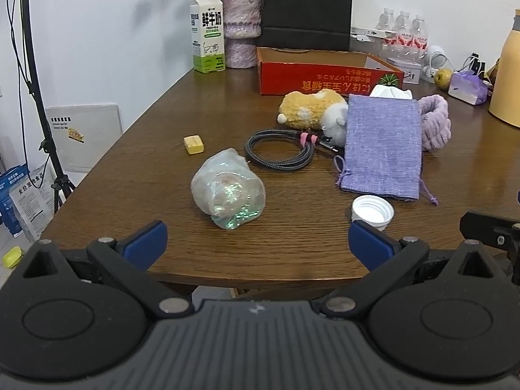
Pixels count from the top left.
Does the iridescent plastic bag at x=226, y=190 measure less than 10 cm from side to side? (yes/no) yes
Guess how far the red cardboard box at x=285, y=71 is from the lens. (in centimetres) ~56.5 cm
